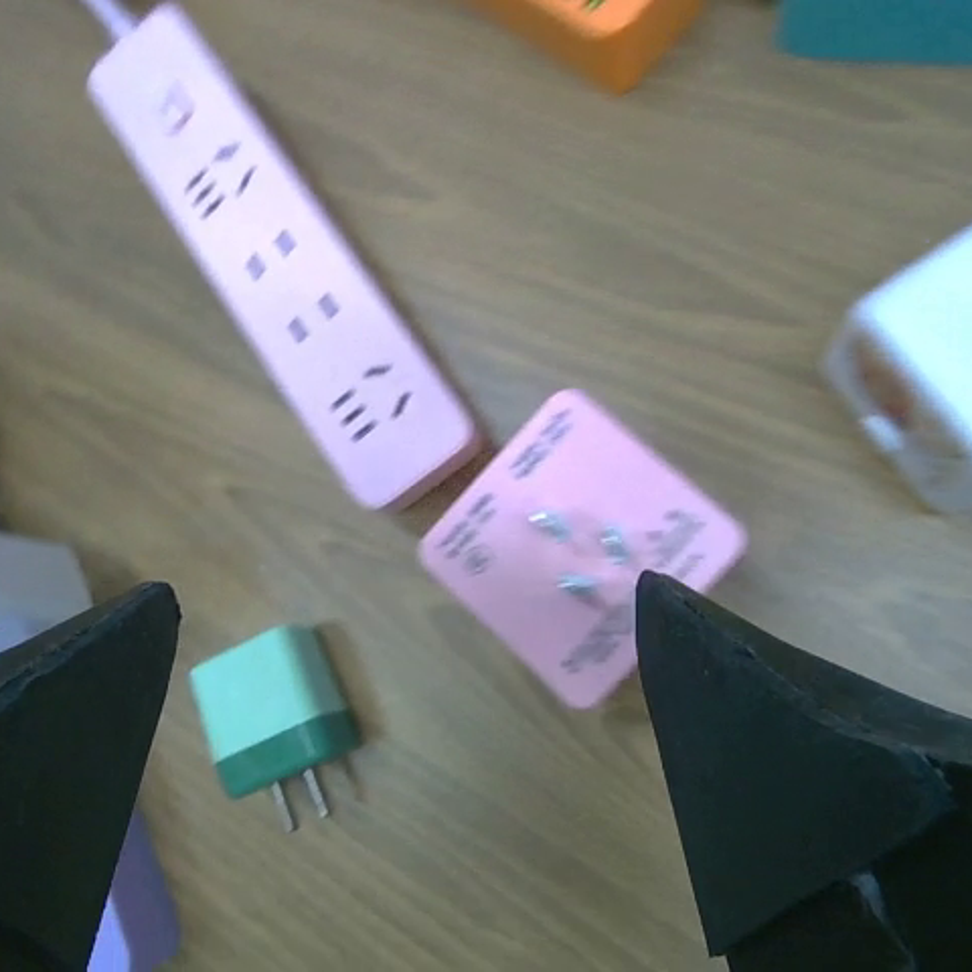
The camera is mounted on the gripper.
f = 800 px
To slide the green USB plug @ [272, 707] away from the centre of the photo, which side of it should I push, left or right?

Right

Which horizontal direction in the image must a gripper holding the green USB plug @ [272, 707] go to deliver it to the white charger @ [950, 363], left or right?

Right

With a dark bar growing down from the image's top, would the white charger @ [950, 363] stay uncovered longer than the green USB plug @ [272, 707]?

No

